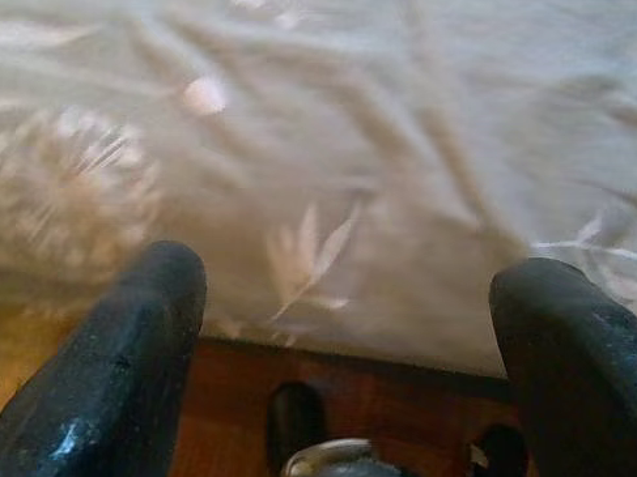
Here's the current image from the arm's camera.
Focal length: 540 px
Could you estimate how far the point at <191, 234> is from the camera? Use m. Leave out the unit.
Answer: 0.28
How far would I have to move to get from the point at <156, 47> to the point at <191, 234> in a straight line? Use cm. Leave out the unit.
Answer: 10
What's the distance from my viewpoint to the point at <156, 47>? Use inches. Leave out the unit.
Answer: 11
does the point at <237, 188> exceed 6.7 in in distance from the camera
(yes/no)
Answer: Yes.
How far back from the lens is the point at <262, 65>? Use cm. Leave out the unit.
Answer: 29
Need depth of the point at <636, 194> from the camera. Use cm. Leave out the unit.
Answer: 31
